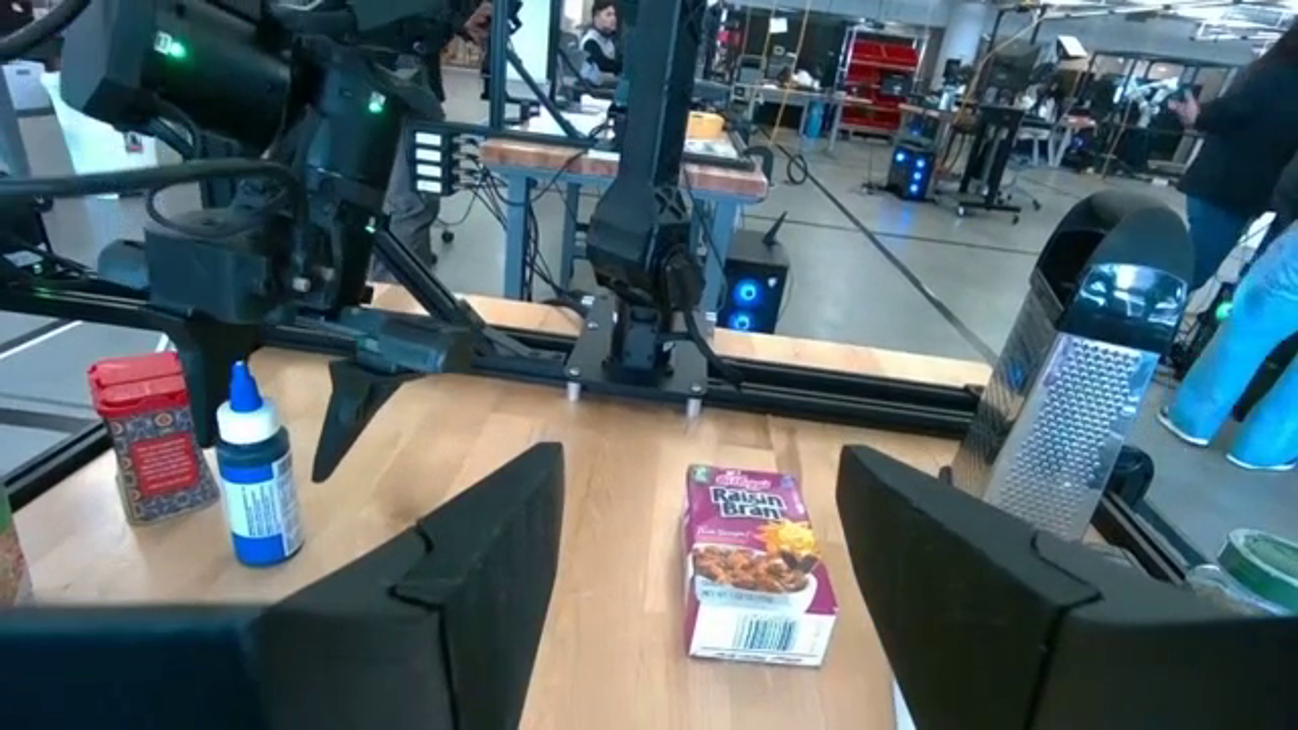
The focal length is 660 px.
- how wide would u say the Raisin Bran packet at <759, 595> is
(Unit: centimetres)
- 7.6 cm
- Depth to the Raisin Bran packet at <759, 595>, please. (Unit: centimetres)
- 33.9 cm
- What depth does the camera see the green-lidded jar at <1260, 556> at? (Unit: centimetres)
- 30.0 cm
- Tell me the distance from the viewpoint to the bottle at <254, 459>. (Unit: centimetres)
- 34.0 cm
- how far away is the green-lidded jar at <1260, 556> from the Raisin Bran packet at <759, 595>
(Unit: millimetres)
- 229 mm
